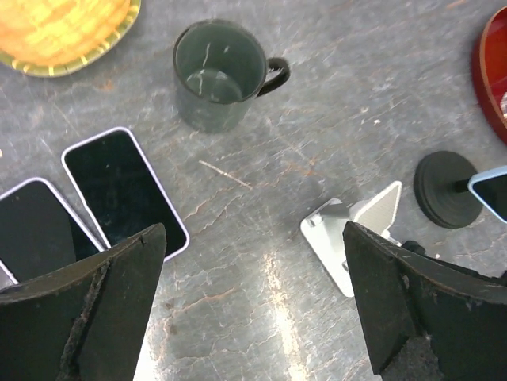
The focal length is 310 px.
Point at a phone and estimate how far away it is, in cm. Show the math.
Pixel: (109, 171)
Edge pixels: (92, 218), (158, 181)
Apparent size = √((158 - 92)² + (218 - 181)²) = 76 px
True size ≈ 7.5 cm
Depth = focal length · true size / apparent size = 310 · 7.5 / 76 = 30.6 cm
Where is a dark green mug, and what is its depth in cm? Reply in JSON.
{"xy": [223, 67], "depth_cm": 35.6}
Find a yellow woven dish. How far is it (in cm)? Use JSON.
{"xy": [50, 37], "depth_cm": 33.4}
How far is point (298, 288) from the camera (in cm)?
36.3
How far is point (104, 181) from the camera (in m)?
0.319
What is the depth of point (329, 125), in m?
0.415
